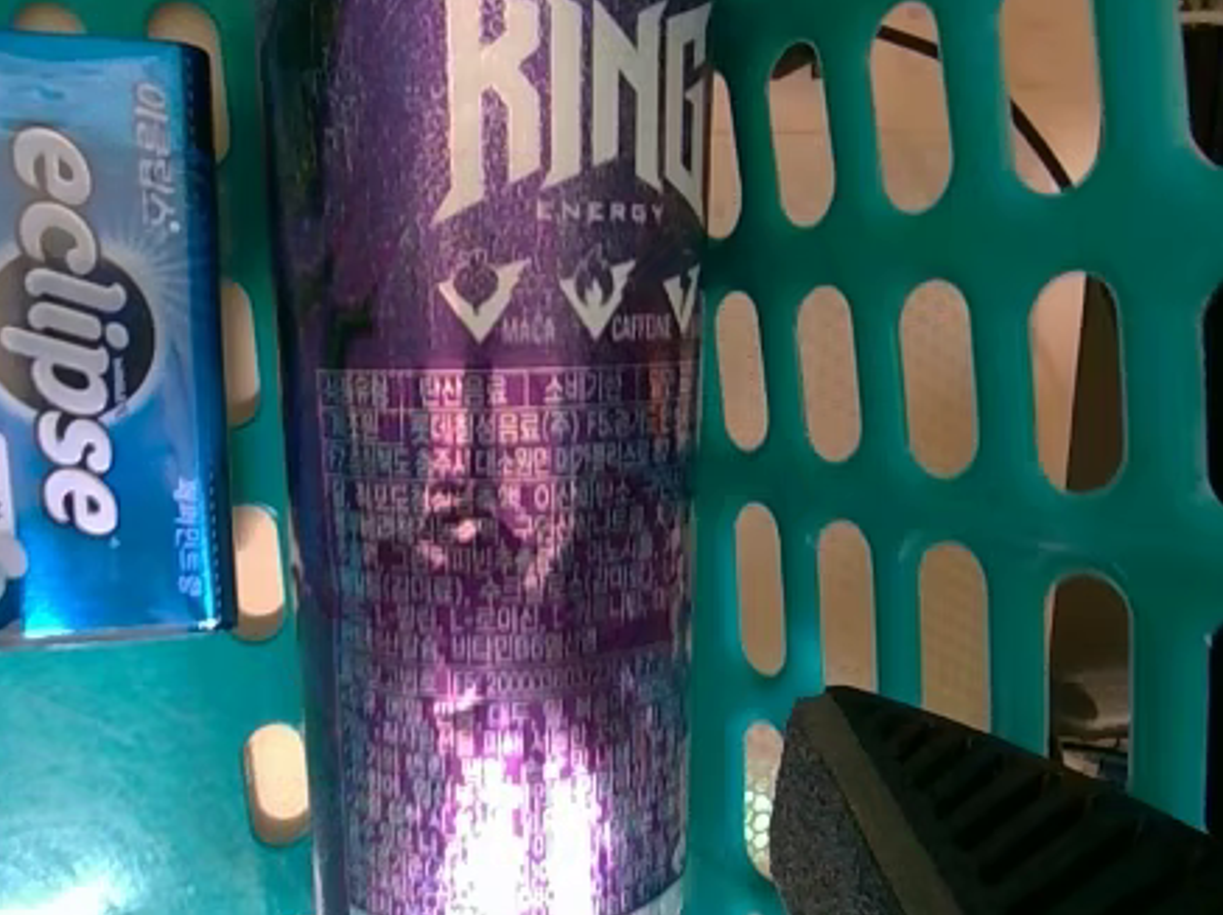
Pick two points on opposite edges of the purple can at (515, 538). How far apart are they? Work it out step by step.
Real size ≈ 5.1 cm
Edges: (298, 538), (689, 538)
Size in the image = 689 − 298 = 391 px
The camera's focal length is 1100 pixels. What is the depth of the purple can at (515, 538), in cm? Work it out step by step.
Distance from the camera = focal length × real size ÷ size in the image = 1100 × 5.1 ÷ 391 = 14.3 cm
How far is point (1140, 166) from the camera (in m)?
0.10
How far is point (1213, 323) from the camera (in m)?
0.10
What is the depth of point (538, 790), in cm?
14.0
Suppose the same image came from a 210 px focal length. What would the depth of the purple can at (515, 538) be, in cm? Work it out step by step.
Distance from the camera = focal length × real size ÷ size in the image = 210 × 5.1 ÷ 391 = 2.7 cm
